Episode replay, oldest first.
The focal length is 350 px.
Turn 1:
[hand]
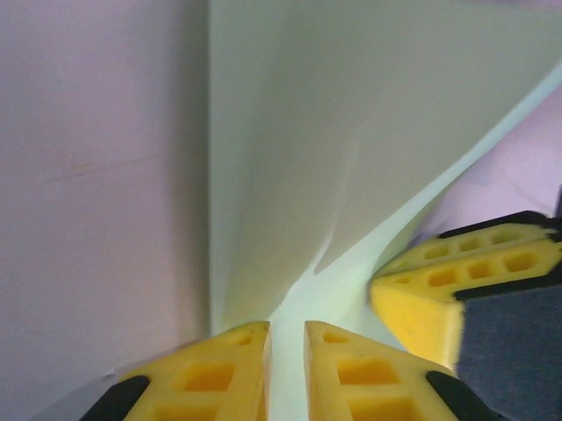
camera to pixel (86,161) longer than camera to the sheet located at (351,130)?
No.

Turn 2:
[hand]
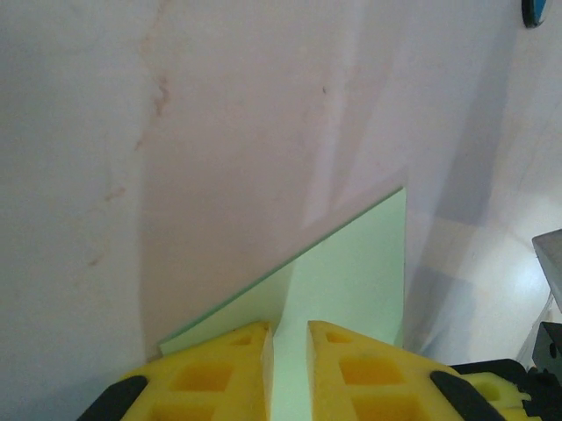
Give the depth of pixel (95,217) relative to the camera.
Looks like 5.8 centimeters.

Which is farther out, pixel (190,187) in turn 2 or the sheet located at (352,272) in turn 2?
The sheet located at (352,272) in turn 2 is the farther one.

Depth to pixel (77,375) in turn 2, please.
Pixel (77,375) in turn 2 sits about 6.1 centimeters away.

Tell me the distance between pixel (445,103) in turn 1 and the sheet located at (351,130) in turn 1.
About 6.7 centimeters apart.

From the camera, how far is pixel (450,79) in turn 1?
Maybe 14.5 centimeters.

